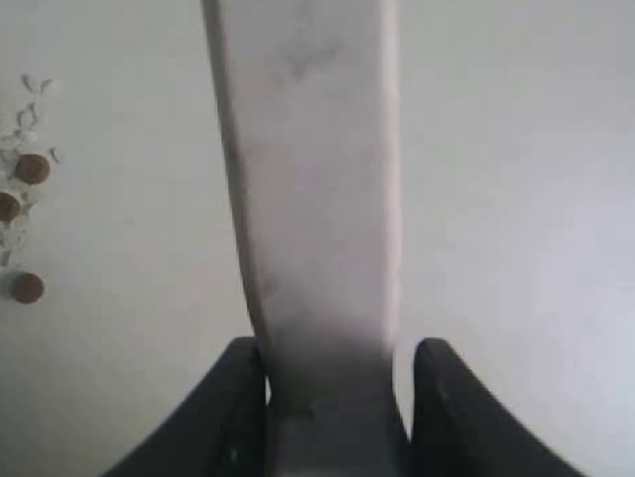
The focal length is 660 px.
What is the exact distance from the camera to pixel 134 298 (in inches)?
7.79

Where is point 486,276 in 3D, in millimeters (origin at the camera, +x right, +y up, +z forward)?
(59, -13, 232)

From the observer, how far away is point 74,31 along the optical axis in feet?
0.603

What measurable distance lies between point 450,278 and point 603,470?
0.333ft

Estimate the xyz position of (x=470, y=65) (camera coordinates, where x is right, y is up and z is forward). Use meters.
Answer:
(0.052, 0.059, 0.220)

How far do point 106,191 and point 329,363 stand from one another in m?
0.117

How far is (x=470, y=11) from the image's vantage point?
0.218 metres

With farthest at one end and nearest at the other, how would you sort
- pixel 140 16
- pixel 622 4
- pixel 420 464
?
pixel 622 4, pixel 140 16, pixel 420 464

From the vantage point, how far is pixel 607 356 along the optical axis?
251 millimetres

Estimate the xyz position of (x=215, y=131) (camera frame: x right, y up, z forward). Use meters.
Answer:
(-0.031, 0.032, 0.198)

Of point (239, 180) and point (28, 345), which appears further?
point (28, 345)

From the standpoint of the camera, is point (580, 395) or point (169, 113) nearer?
point (169, 113)

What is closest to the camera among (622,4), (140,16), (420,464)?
(420,464)

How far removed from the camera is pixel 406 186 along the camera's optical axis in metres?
0.219

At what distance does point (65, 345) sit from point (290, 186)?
132mm

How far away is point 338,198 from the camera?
0.089m

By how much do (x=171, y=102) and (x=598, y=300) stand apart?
169mm

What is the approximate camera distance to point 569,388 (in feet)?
0.812

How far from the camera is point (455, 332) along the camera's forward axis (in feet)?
0.757

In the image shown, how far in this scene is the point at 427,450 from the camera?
8.3 cm

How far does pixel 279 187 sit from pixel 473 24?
15.8 centimetres

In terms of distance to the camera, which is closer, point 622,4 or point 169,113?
point 169,113

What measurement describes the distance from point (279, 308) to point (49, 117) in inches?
4.78
